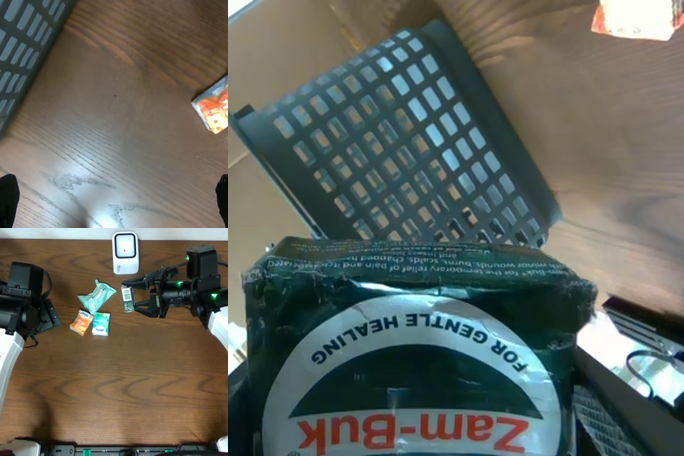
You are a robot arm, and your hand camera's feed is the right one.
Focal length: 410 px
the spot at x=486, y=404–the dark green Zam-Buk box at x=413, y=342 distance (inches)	0.7
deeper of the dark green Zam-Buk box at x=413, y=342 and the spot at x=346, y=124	spot at x=346, y=124
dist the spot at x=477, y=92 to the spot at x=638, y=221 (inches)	9.2
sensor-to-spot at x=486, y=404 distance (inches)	2.9
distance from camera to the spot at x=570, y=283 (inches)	3.0
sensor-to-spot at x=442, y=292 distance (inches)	2.8
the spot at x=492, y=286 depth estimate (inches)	2.9
